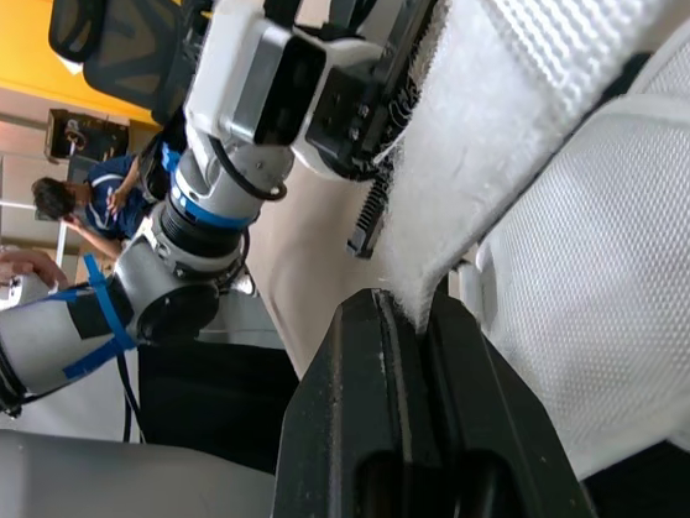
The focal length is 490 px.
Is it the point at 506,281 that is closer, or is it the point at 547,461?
the point at 547,461

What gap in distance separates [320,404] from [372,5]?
0.264 m

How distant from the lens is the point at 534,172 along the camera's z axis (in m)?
0.061

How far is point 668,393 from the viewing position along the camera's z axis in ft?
0.375

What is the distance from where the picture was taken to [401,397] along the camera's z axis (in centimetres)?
6.2

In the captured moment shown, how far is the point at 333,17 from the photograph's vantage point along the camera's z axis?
0.300m

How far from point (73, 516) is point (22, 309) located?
0.143 meters

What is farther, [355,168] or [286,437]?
[355,168]

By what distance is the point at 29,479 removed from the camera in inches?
11.04

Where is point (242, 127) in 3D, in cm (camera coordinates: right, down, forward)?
(-3.8, -4.8, 17.9)

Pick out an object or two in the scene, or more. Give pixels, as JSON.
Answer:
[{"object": "white strap", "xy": [502, 118]}]

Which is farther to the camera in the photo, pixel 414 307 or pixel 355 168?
pixel 355 168

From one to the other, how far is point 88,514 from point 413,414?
29.9 cm

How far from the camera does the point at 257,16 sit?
0.167 metres

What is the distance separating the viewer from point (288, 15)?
183 millimetres

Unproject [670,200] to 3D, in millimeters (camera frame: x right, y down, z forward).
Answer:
(86, -15, 125)

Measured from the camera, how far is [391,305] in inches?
3.04

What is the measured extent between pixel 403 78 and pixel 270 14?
2.33 inches
